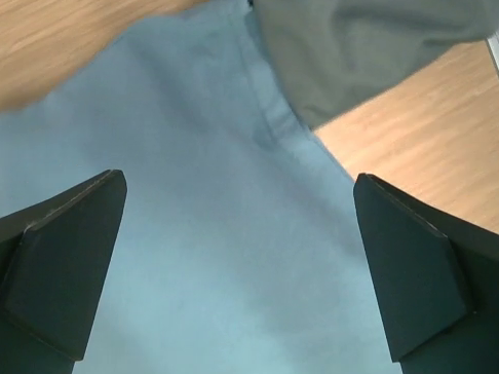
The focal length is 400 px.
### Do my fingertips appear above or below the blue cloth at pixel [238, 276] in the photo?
above

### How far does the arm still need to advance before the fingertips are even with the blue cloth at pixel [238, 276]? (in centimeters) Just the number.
3.8

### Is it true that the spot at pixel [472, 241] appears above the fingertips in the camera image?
no

